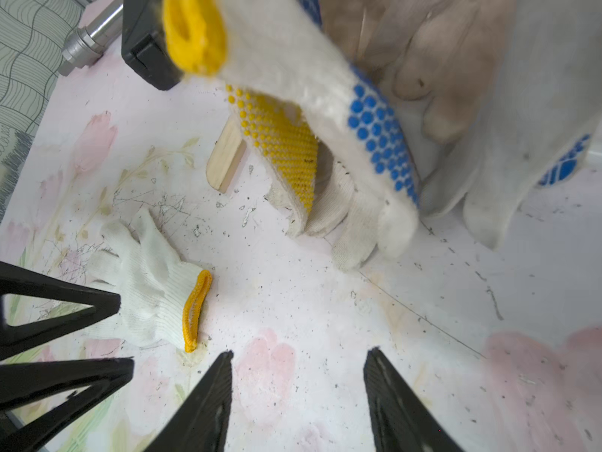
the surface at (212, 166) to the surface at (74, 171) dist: 32.7 cm.
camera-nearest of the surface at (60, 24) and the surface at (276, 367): The surface at (276, 367).
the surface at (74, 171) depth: 42.0 cm.
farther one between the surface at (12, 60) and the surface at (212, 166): The surface at (12, 60).
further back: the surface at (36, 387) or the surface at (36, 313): The surface at (36, 313).
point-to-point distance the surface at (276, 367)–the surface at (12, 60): 78.7 cm.
